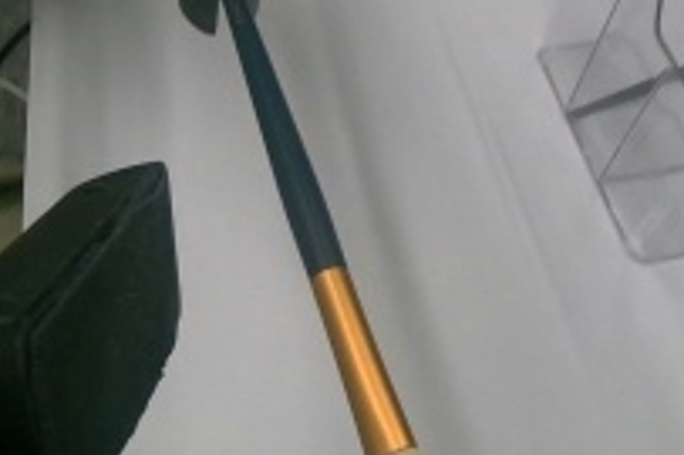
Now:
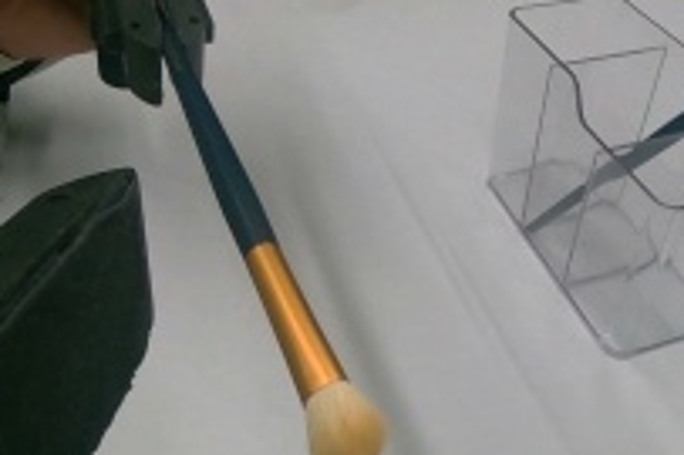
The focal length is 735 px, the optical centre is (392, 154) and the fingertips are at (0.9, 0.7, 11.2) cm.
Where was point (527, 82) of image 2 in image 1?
out of view
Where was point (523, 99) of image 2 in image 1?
out of view
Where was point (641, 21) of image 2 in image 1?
out of view
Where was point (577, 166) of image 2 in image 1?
[640, 57]
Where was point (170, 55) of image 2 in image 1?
out of view
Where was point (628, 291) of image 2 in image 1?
[662, 195]
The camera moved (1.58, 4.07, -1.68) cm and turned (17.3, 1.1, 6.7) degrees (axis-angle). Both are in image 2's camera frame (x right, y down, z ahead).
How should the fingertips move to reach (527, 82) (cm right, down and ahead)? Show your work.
Match in image 1: out of view, so can't triangulate
Estimated depth ≈ 32.9 cm
Right of the camera = (x − centre x) × depth / focal length = (527 − 392) × 32.9 / 735 = 6.0 cm
Down from the camera = (y − centre y) × depth / focal length = (82 − 154) × 32.9 / 735 = -3.2 cm
Offset = (right, down, depth) − fingertips = (6.0, -3.2, 32.9) − (0.9, 0.7, 11.2) = (5.1, -3.9, 21.7) cm
Between the fingers? no
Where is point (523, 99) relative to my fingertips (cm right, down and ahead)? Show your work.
Match in image 1: out of view, so can't triangulate
Estimated depth ≈ 33.7 cm
Right of the camera = (x − centre x) × depth / focal length = (523 − 392) × 33.7 / 735 = 6.0 cm
Down from the camera = (y − centre y) × depth / focal length = (99 − 154) × 33.7 / 735 = -2.5 cm
Offset = (right, down, depth) − fingertips = (6.0, -2.5, 33.7) − (0.9, 0.7, 11.2) = (5.1, -3.2, 22.5) cm
Between the fingers? no
